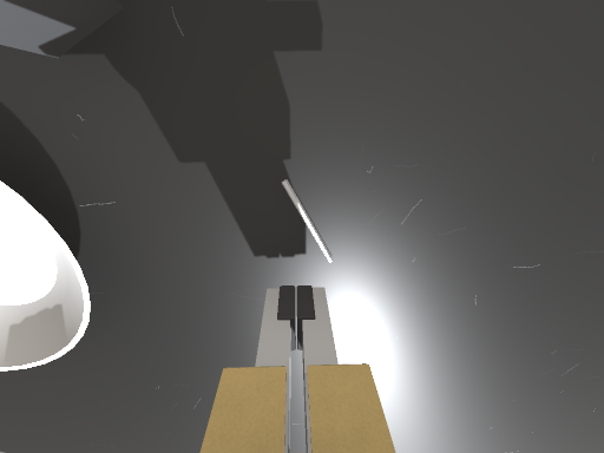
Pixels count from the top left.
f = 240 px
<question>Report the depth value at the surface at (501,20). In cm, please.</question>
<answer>Around 10.1 centimeters.</answer>
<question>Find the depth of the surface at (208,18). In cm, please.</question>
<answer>Approximately 9.6 centimeters.</answer>
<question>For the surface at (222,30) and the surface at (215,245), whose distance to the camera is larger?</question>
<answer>Farther: the surface at (215,245)</answer>
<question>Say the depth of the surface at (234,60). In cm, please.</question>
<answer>Maybe 10.3 centimeters.</answer>
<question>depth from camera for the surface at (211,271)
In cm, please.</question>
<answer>Estimated at 14.8 centimeters.</answer>
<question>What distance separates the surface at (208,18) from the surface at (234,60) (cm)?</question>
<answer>Looks like 1.7 centimeters.</answer>
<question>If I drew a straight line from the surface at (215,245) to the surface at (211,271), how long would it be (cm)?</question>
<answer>Around 1.9 centimeters.</answer>
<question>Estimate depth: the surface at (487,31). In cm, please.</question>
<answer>Roughly 10.2 centimeters from the viewpoint.</answer>
